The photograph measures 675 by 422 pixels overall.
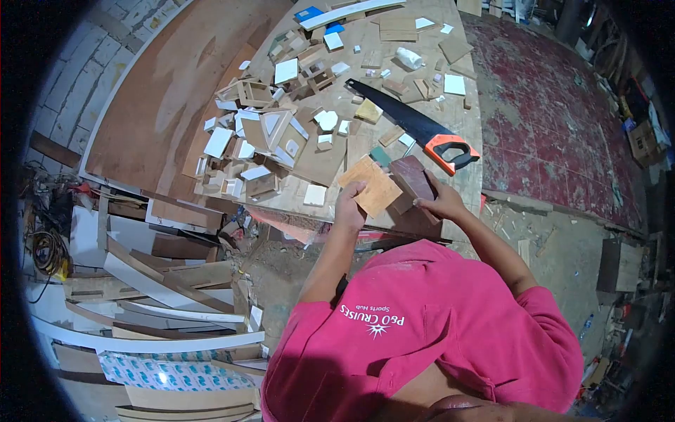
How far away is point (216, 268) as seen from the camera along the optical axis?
4.650ft

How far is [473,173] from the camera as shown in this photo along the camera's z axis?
1.908 feet

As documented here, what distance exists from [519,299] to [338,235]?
347mm

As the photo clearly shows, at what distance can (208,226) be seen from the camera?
4.754ft

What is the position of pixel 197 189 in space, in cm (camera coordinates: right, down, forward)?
(-70.6, -13.7, 82.3)

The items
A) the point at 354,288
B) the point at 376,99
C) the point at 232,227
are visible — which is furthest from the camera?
the point at 232,227

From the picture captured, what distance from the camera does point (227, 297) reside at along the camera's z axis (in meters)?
1.432

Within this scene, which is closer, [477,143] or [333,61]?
[477,143]

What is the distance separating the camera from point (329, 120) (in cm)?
65.1

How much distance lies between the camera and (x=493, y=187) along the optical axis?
3.626 feet

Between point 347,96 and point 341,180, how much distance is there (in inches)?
18.82

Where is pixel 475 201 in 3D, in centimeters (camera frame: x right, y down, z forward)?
(38.2, -5.2, 57.5)

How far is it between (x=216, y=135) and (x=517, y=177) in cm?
166.8

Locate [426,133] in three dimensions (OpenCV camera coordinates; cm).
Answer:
(24.8, -27.4, 62.8)

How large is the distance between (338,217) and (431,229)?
0.319 meters

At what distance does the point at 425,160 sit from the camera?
62.7cm

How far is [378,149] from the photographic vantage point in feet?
2.116

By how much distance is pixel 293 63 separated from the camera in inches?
27.22

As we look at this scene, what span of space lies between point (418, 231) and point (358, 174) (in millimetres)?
296

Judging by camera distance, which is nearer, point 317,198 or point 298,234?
point 317,198

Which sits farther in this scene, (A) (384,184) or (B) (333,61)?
(B) (333,61)

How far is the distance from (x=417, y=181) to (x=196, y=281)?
1.552m

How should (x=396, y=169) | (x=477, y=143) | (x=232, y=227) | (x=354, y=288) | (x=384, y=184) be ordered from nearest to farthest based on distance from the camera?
(x=354, y=288), (x=384, y=184), (x=396, y=169), (x=477, y=143), (x=232, y=227)
